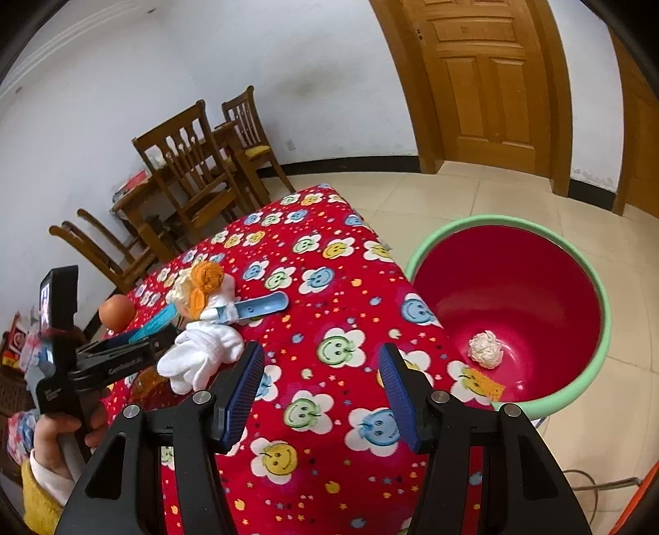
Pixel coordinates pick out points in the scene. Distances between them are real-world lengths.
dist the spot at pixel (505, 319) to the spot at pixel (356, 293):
308 millimeters
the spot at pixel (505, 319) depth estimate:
348 millimeters
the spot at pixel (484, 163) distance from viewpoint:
1307 millimeters
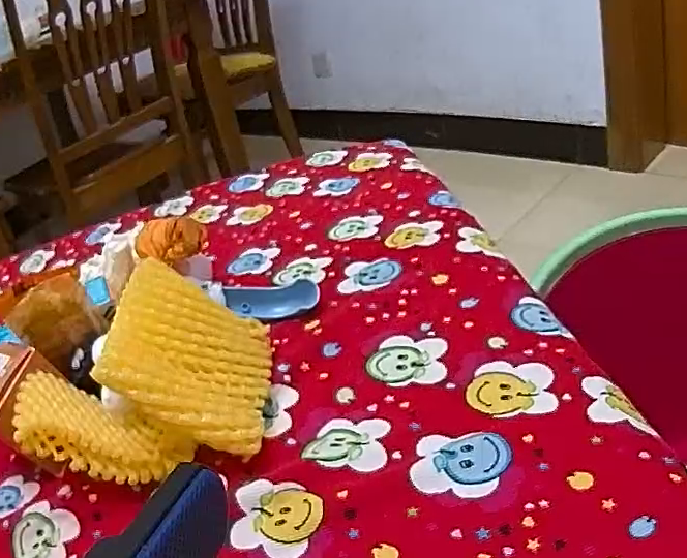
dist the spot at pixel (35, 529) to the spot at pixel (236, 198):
348 millimeters
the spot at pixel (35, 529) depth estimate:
252 millimeters
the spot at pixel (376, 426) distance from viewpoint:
264 millimeters
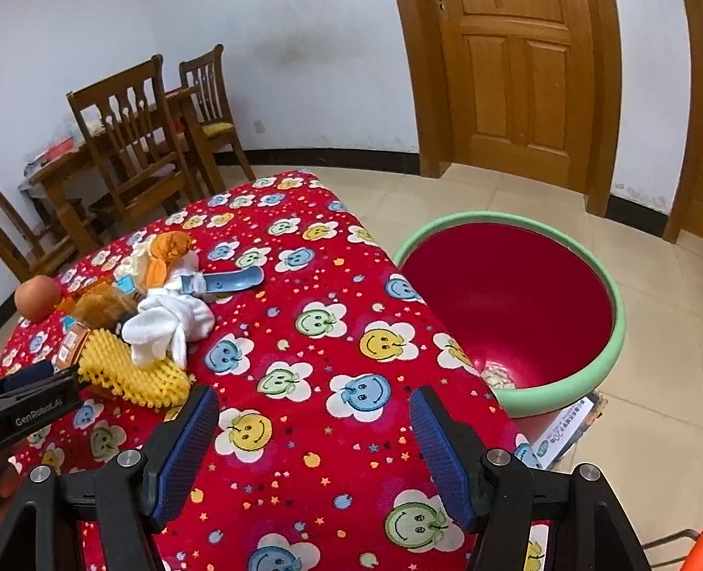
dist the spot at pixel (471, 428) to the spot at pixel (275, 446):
129 millimeters
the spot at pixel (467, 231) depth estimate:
376 millimeters
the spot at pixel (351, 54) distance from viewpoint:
1409 millimeters
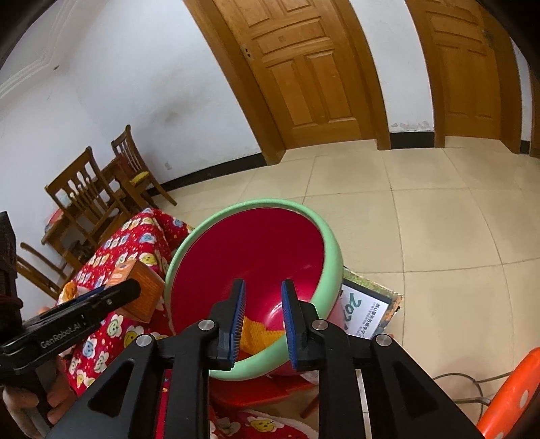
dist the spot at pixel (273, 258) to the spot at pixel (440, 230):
787 millimeters
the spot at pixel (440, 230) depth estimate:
656 millimeters
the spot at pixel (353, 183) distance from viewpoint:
1089 millimeters
